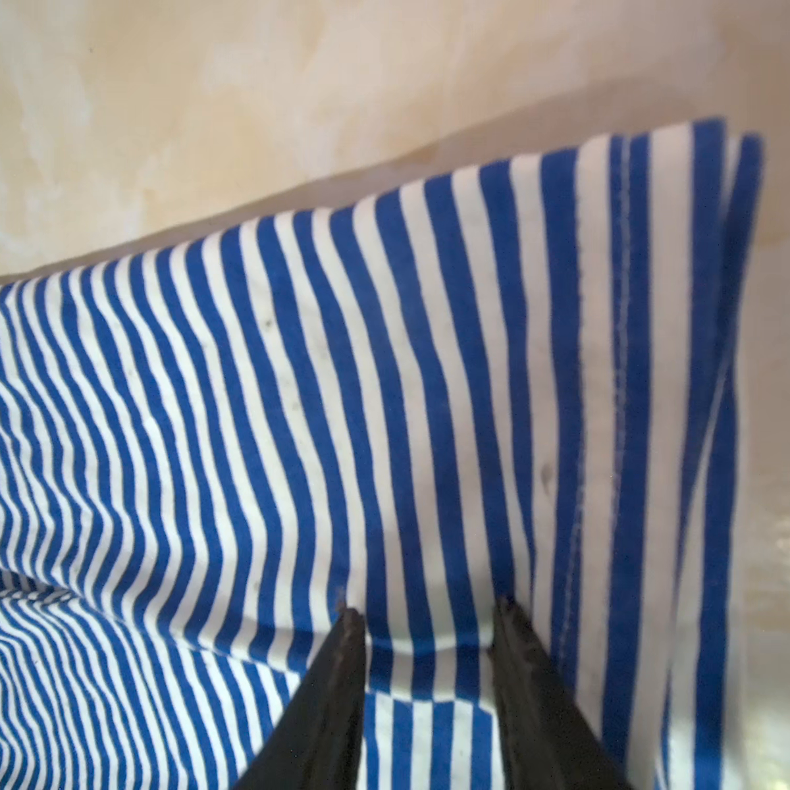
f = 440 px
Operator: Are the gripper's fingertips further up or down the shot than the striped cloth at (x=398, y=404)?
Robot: Down.
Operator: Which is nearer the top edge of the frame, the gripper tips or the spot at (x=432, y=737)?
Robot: The gripper tips.
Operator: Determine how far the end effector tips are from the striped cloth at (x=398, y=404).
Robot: Roughly 5 centimeters.
